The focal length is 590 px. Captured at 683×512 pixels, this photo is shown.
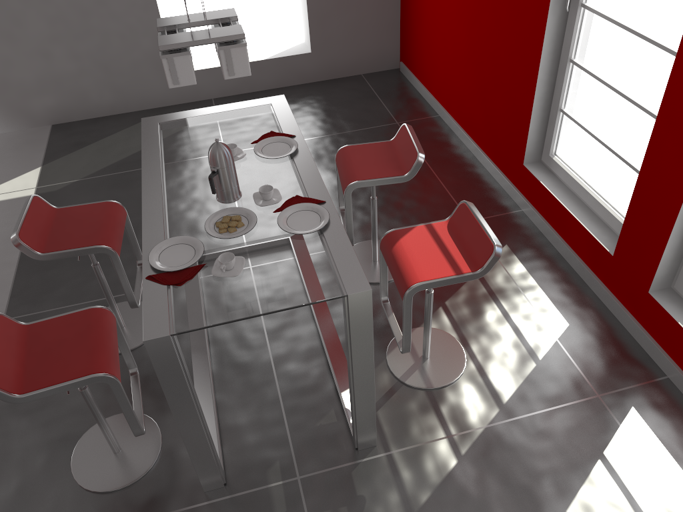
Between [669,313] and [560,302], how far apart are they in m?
0.61

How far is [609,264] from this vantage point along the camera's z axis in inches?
128

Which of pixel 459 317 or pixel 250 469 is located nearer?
pixel 250 469

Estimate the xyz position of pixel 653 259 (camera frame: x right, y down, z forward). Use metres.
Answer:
(1.53, 0.02, 2.90)

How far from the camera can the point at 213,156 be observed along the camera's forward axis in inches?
95.7

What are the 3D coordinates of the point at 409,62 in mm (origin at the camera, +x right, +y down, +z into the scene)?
(658, -1866, 5697)

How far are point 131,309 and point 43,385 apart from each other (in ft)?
4.43

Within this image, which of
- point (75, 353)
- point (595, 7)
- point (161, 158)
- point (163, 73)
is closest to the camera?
point (75, 353)

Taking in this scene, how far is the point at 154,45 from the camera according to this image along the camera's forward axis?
5275 mm

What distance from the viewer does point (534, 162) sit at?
13.0 ft

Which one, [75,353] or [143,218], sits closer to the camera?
[75,353]

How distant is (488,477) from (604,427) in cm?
62

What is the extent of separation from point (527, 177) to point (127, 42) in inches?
143

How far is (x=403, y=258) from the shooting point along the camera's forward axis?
2629 mm

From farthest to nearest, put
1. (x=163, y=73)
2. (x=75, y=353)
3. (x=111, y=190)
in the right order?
1. (x=163, y=73)
2. (x=111, y=190)
3. (x=75, y=353)

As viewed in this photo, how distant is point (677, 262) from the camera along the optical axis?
9.50ft

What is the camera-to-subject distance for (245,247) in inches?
91.6

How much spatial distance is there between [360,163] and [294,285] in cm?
130

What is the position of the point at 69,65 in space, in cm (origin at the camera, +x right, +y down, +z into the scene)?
(-239, -167, 520)

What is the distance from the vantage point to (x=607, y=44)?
309 cm

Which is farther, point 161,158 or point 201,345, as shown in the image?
point 201,345

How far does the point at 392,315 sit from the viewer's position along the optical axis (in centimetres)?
297

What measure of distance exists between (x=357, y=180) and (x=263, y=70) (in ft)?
9.89
